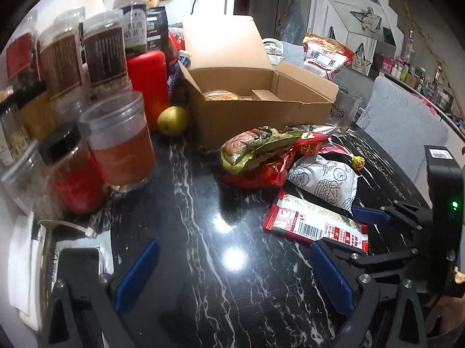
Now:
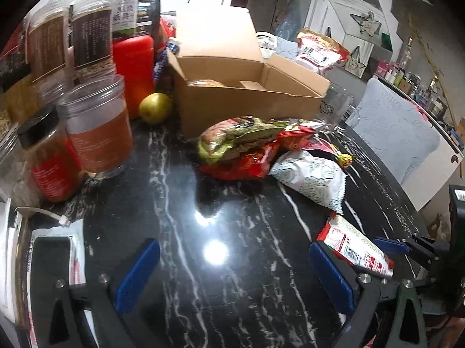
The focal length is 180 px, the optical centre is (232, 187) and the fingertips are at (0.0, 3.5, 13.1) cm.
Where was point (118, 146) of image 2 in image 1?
[140, 160]
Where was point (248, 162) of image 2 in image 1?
[268, 171]
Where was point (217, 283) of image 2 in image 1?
[243, 286]
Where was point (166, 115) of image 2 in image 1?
[184, 128]
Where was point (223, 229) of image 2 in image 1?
[247, 235]
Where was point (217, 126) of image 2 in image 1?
[237, 138]
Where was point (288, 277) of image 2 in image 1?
[309, 277]
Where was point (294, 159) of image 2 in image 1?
[308, 164]
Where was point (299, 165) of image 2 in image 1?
[313, 169]
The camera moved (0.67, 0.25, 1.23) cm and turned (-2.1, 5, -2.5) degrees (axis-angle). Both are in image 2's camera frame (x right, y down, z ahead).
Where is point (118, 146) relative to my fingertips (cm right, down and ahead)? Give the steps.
Same point in image 1: (140, 160)
Lens distortion: too large to triangulate
Estimated depth ≈ 17.4 cm
Right of the camera ≈ -13.3 cm
Down from the camera ≈ -4.7 cm
From the fingertips = (right, down, depth) − fingertips = (-13.3, -4.7, 17.4) − (0.0, 3.5, 13.1) = (-13.3, -8.2, 4.3) cm
Between the fingers? no
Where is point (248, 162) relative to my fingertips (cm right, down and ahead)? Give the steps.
Same point in image 1: (268, 171)
Lens distortion: small
Corrected for the turn = (268, 171) rotated by (2.1, -5, 2.5) degrees = (253, 166)
Shift in x = 253 − 248 = 5 px, too small to triangulate
Estimated depth ≈ 18.7 cm
Right of the camera = (x − centre x) × depth / focal length = (248 − 232) × 18.7 / 180 = 1.7 cm
Down from the camera = (y − centre y) × depth / focal length = (162 − 187) × 18.7 / 180 = -2.6 cm
From the fingertips = (right, down, depth) − fingertips = (1.7, -2.6, 18.7) − (0.0, 3.5, 13.1) = (1.7, -6.1, 5.6) cm
Between the fingers? no
